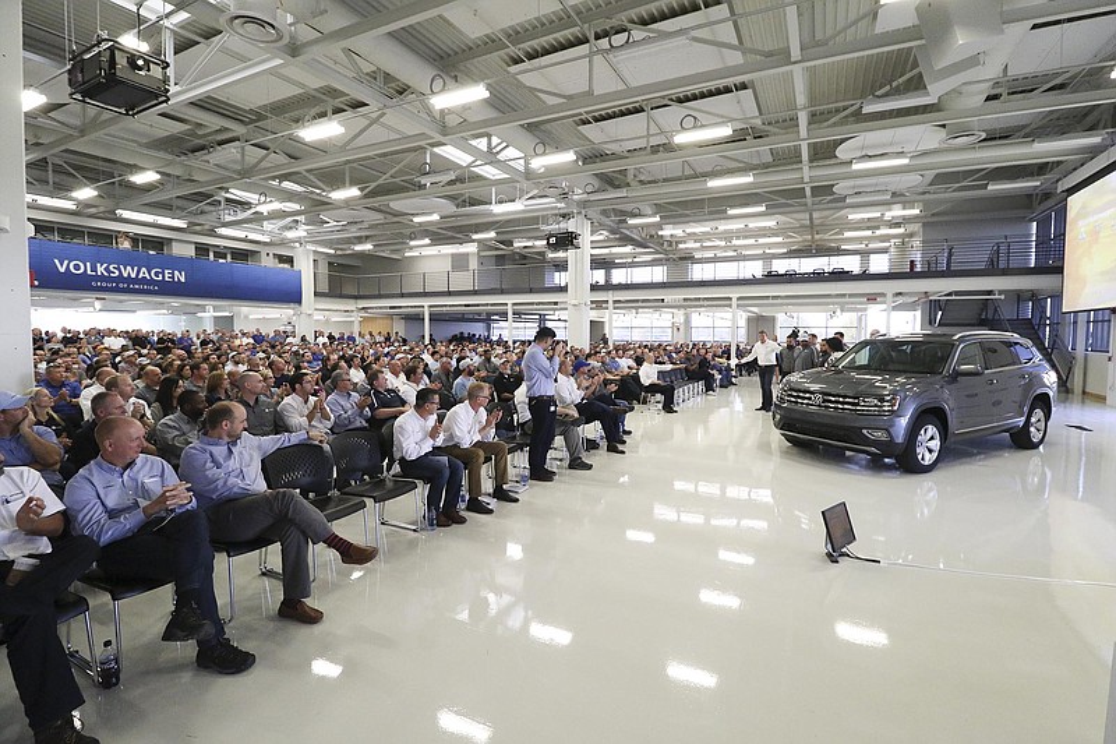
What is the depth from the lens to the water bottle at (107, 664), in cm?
250.6
